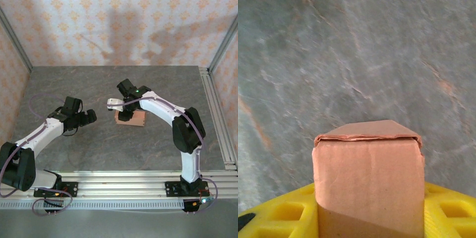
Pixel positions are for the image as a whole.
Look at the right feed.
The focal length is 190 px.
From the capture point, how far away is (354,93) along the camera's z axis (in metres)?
0.171

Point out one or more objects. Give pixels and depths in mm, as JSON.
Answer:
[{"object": "box", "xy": [368, 168], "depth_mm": 69}]

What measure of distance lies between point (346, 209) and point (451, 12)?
0.188 metres

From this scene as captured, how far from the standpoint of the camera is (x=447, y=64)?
17.4 cm

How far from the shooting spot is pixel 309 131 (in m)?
0.172

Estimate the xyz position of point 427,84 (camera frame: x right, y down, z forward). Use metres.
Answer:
(0.066, -0.032, 0.175)

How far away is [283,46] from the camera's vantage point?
16.4 cm

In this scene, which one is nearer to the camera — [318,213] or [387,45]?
[318,213]

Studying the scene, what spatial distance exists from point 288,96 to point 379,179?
0.411ft

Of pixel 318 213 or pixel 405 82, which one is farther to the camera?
pixel 405 82

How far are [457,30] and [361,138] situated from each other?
0.164m

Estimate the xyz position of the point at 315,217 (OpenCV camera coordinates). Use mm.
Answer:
(-14, 33, 67)

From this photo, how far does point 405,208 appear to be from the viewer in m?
0.069

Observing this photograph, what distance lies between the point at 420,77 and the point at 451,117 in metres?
0.050

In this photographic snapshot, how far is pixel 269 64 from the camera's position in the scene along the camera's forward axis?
0.165m

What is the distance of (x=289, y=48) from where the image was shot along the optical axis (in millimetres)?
165

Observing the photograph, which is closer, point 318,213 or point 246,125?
point 318,213

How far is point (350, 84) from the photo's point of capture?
0.170 meters
